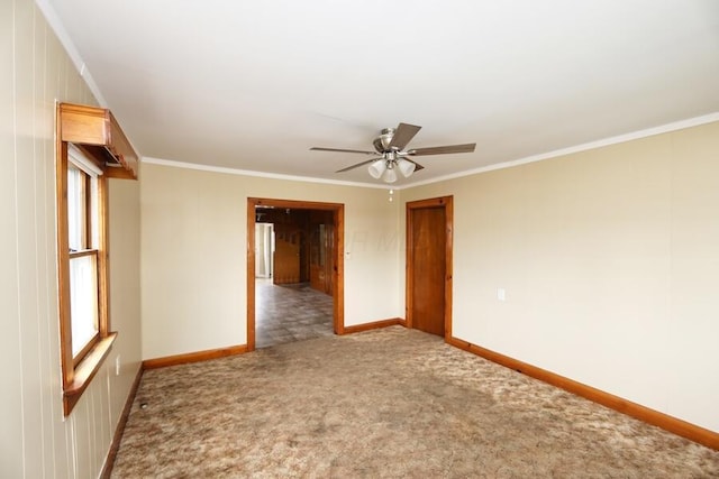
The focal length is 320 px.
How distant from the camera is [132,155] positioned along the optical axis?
186cm

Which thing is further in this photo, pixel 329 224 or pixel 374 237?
pixel 329 224

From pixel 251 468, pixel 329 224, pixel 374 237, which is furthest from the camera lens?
pixel 329 224

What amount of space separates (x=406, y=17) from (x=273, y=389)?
10.5 ft

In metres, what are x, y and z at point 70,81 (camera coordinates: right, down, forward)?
(-1.34, -0.73, 1.46)

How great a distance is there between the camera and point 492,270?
396 cm

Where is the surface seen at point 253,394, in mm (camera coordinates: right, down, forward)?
(-1022, 1492, 3043)

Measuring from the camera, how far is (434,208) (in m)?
4.92

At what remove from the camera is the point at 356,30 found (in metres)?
1.39

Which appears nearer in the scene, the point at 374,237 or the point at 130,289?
the point at 130,289

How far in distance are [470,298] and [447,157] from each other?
193 cm

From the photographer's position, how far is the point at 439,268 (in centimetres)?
484

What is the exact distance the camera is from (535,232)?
11.4ft

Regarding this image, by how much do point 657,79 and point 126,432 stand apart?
4261 mm

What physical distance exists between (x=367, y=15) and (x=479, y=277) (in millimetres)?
3519

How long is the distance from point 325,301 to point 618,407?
573 cm

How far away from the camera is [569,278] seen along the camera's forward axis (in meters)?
3.18

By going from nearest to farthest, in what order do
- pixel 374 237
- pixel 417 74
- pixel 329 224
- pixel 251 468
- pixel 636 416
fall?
pixel 417 74
pixel 251 468
pixel 636 416
pixel 374 237
pixel 329 224

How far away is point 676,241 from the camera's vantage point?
250cm

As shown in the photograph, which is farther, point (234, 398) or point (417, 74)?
point (234, 398)

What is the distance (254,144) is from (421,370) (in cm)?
302

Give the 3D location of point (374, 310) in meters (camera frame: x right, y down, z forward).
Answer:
(0.25, 1.18, 5.28)

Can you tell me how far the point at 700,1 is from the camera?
1210mm
